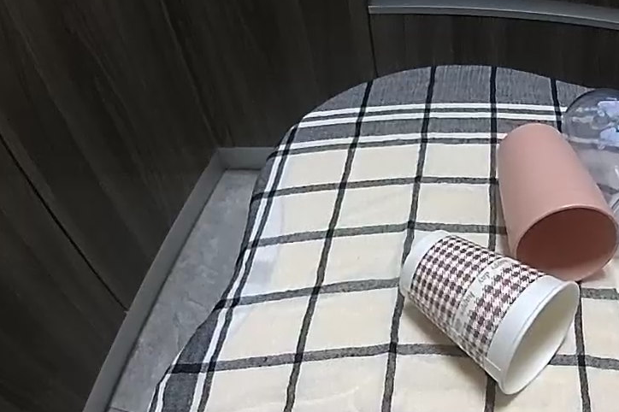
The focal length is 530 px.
<question>To slide the paper cup near (505, 313) toward the centre of the photo, which side of it should I push, right or left?
a) left
b) right</question>
<answer>b)</answer>
<question>For a grab at the centre of this view, which way should the robot correct to get the pink cup near (562, 228), left or right?
a) left
b) right</question>
<answer>b)</answer>
